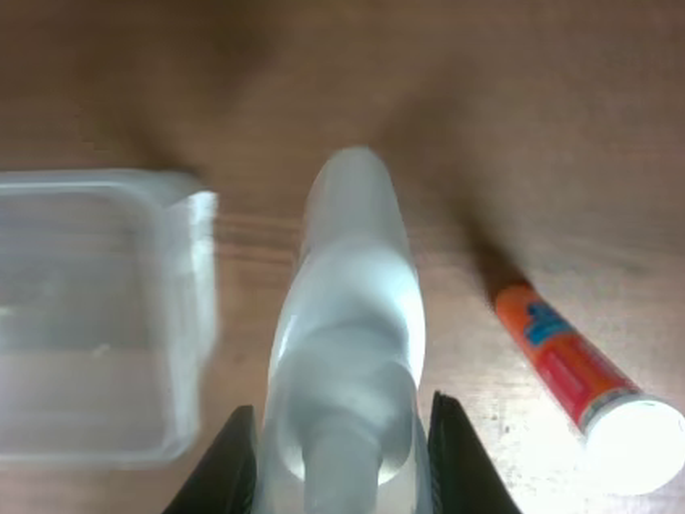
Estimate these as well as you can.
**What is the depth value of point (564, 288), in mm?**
Approximately 312 millimeters.

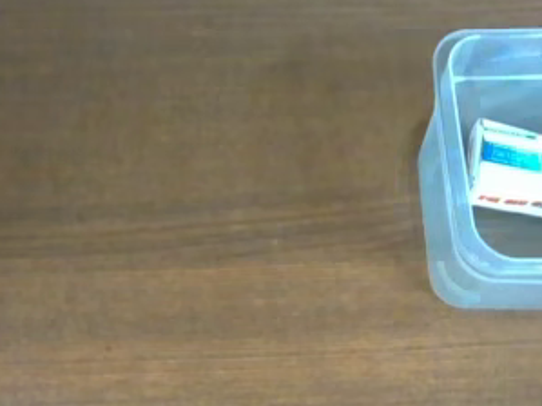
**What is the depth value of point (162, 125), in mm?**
Approximately 403 millimeters.

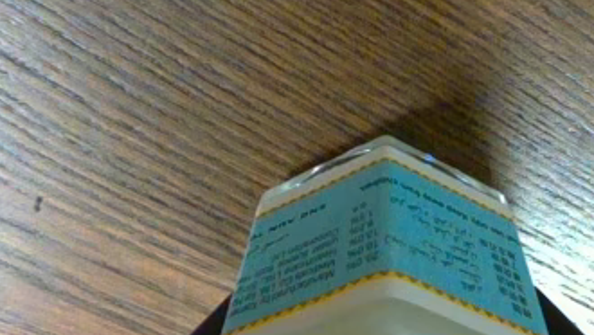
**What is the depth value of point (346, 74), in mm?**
Approximately 86 millimeters.

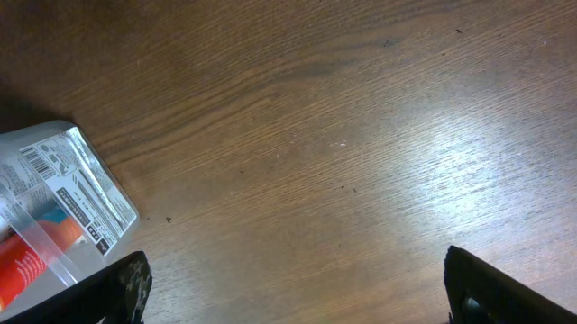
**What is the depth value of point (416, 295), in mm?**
Approximately 312 millimeters.

